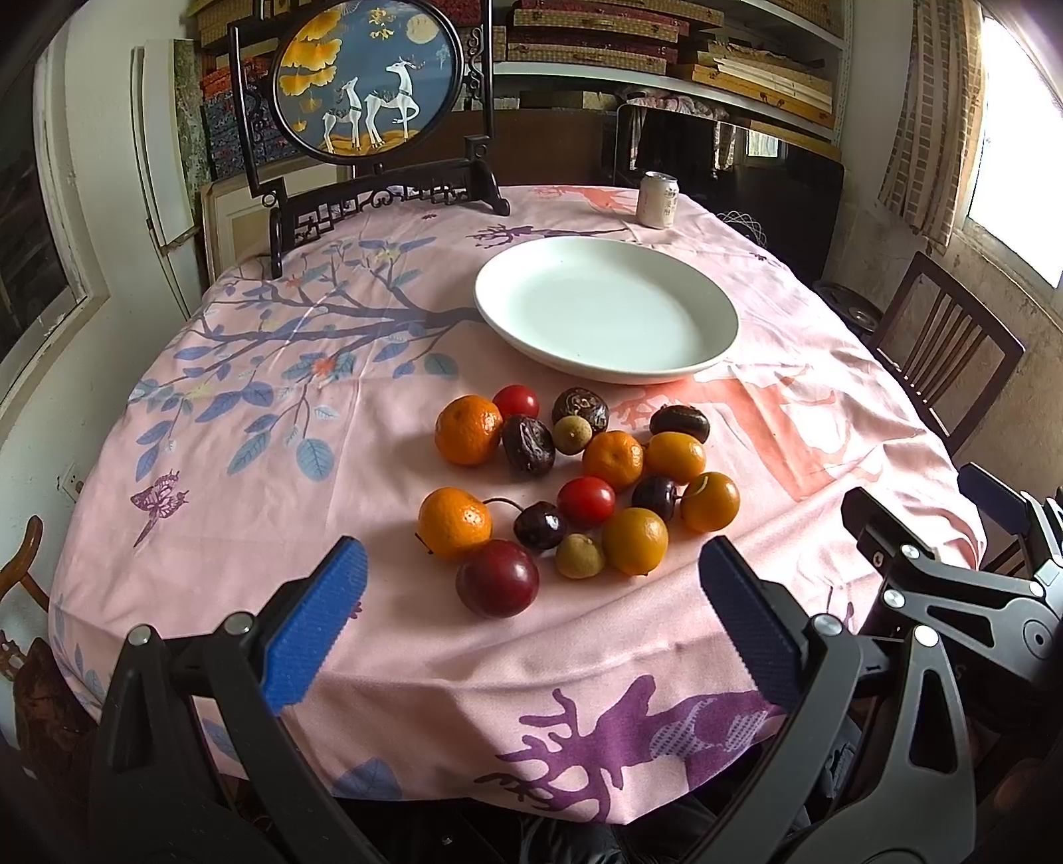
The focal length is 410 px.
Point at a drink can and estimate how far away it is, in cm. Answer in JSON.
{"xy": [658, 193], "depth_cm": 55.5}
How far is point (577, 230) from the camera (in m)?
0.56
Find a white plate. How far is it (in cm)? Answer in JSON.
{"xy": [592, 307], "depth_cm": 39.1}
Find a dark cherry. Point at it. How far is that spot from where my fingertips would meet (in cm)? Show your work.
Where the fingertips would meet: at (530, 528), depth ≈ 13.1 cm
Dark cherry: at (540, 526), depth ≈ 21.1 cm
Forward = object depth − fingertip depth = 21.1 − 13.1 = 8.0 cm
Right of the fingertips ≈ 0.5 cm
Down from the fingertips ≈ 2.1 cm
Total distance = √(forward² + right² + down²) = √(8.0² + 0.5² + 2.1²) = 8.3 cm
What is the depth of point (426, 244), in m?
0.50
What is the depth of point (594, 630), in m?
0.16
